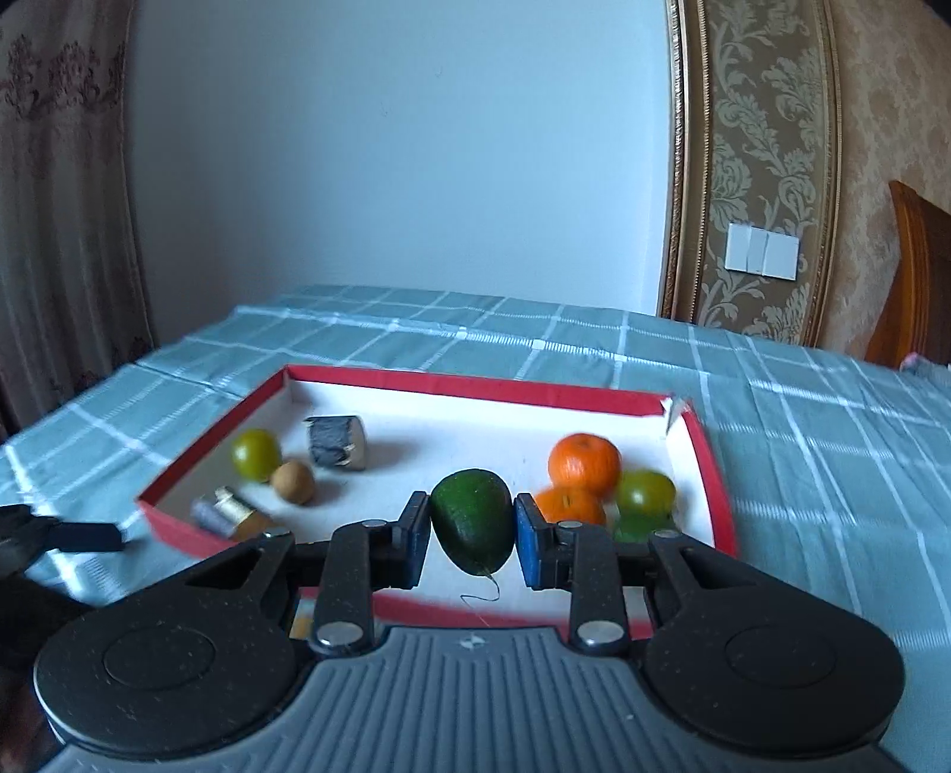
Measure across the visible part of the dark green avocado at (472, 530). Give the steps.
Actual span: about 3.3 cm
Edges: (470, 468), (474, 575)
Span in pixels = sqrt((474 - 470)^2 + (575 - 468)^2) = 107 px
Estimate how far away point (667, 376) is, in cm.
40.6
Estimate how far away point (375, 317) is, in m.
0.534
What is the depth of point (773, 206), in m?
0.633
